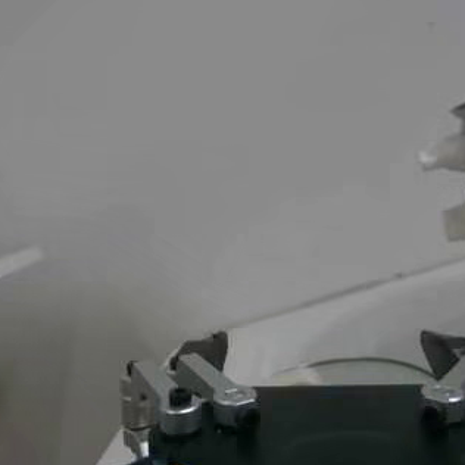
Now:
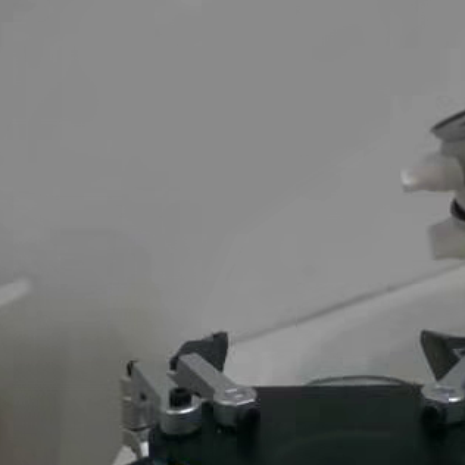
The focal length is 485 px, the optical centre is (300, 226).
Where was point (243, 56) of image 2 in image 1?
[263, 37]
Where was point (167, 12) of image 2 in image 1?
out of view
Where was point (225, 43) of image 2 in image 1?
[246, 23]
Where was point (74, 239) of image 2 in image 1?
[86, 213]
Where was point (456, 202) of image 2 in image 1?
out of view
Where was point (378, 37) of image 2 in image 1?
[400, 23]
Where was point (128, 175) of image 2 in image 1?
[143, 152]
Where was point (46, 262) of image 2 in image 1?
[58, 235]
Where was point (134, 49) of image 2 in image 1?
[154, 25]
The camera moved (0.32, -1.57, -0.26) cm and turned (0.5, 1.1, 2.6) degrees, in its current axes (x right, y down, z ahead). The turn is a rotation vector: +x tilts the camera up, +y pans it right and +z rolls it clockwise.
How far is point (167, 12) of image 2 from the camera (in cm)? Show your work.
In image 1: out of view, so can't triangulate
Depth: about 63.9 cm
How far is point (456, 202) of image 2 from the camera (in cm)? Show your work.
In image 1: out of view, so can't triangulate
Depth: about 40.2 cm
